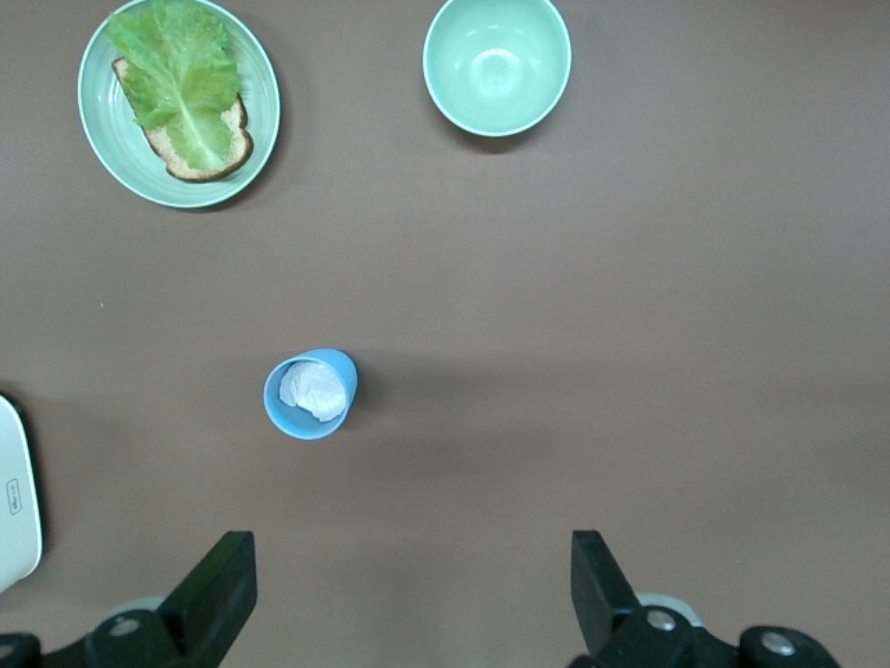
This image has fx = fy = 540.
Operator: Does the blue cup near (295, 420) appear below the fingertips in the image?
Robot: No.
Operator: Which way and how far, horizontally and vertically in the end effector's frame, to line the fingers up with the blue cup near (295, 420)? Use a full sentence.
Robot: To center the blue cup near (295, 420) on the tool axis, the gripper moves 140 mm to the left and 48 mm down.
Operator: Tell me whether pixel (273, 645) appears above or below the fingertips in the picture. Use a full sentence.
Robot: Pixel (273, 645) appears below the fingertips in the picture.
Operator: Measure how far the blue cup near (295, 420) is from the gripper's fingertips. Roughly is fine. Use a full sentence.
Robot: From the end effector fingertips to the blue cup near (295, 420) it is 386 mm.
